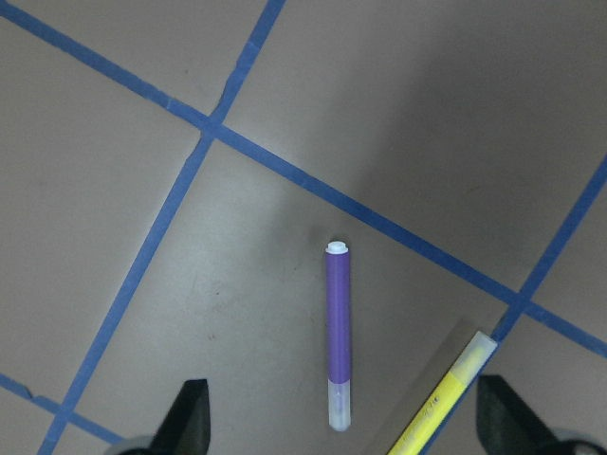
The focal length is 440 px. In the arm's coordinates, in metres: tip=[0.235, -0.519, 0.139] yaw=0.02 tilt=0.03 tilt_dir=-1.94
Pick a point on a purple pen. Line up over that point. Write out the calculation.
Purple pen: pixel (338, 256)
Going straight down, the gripper lands at: (328, 285)
Gap right in the image ≈ 0.007 m
Gap up in the image ≈ 0.021 m
Image right, in the arm's axes = (cos(yaw), sin(yaw)) = (cos(0.02), sin(0.02)) = (1.000, 0.020)
Image up, in the arm's axes = (-sin(yaw), cos(yaw)) = (-0.020, 1.000)
Move = gap right · image right + gap up · image up = 0.007 · (1.000, 0.020) + 0.021 · (-0.020, 1.000) = (0.007, 0.021) m
New position = tip + move = (0.235, -0.519) + (0.007, 0.021) = (0.242, -0.498) m
Length of the move = √(0.007² + 0.021²) = 0.022 m
Lined up before moving (within 0.02 m)? 0.022 ≥ 0.02, so no
